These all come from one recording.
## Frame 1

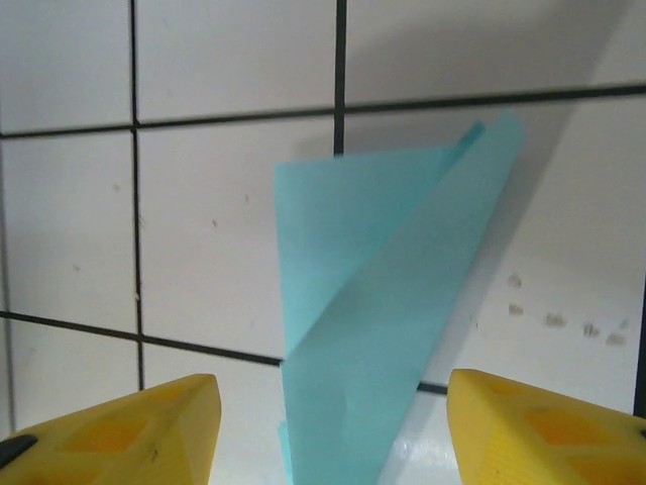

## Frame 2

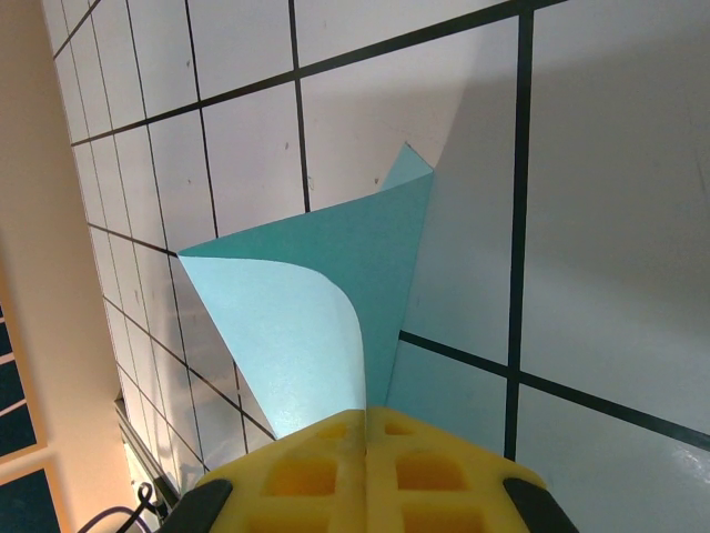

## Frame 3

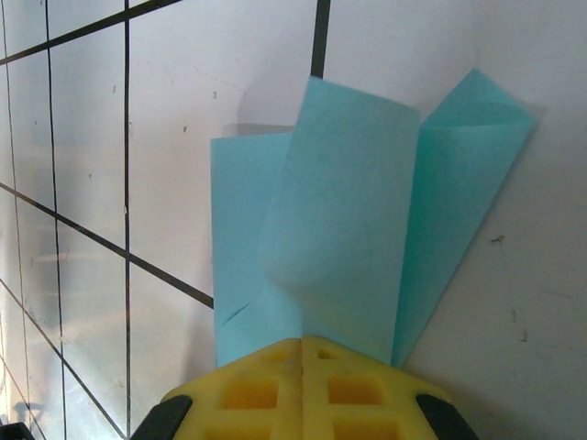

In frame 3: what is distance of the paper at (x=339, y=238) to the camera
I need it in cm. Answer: about 7.7 cm
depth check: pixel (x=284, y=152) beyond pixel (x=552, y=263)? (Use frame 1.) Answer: yep
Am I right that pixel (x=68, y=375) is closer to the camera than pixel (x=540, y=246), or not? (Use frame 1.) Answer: nope
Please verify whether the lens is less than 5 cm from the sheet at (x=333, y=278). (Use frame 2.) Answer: nope
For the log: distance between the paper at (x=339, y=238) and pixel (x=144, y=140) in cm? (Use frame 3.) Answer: about 10.2 cm
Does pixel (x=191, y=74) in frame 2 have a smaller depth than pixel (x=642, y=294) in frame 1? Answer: nope
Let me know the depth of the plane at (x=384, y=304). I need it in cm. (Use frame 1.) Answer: about 14.0 cm
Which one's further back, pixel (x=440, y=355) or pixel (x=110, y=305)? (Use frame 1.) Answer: pixel (x=110, y=305)
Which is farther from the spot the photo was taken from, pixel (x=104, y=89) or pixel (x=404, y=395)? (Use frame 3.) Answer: pixel (x=104, y=89)
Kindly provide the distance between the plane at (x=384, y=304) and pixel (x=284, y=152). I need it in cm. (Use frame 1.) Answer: about 7.0 cm
